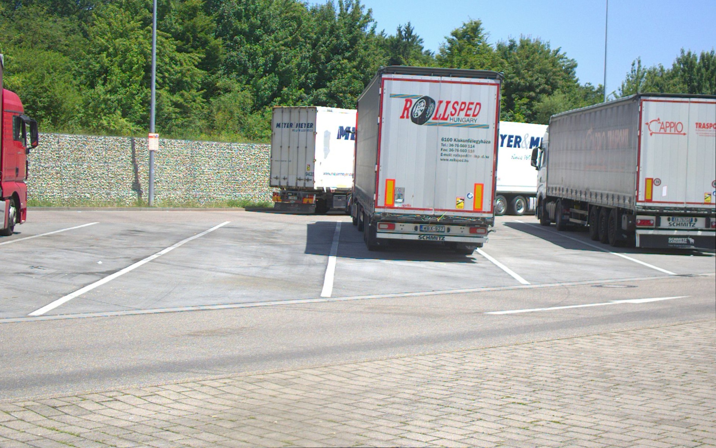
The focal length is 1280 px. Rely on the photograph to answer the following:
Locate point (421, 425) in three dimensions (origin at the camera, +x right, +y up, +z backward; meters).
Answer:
(0.41, -1.26, -7.85)

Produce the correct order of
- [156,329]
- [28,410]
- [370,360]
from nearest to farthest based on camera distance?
1. [28,410]
2. [370,360]
3. [156,329]

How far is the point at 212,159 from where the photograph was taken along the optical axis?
50716 mm

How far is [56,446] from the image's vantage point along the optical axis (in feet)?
22.8

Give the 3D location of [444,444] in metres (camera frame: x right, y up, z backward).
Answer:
(0.51, -1.28, -7.35)

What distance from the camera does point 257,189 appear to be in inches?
2058

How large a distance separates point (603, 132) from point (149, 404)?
103 ft

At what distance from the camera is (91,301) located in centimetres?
1721

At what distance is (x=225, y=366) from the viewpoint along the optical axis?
36.0 ft

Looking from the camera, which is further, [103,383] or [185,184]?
[185,184]

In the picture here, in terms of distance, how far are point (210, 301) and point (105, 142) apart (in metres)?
30.6

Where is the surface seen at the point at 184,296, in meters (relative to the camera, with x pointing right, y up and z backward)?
(-2.43, -1.09, -18.15)

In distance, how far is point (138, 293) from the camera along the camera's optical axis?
18.4 m

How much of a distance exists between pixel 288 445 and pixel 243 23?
166 feet

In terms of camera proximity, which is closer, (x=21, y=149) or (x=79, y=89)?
(x=21, y=149)

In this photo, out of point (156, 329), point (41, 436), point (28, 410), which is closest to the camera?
point (41, 436)

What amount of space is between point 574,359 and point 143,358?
3808mm

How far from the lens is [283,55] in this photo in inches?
2268

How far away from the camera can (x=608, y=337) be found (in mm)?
12355

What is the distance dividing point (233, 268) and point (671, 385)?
1390 cm

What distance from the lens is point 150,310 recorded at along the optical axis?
16.6 m

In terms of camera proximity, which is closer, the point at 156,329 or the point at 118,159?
the point at 156,329

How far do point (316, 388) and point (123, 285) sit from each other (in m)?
11.0
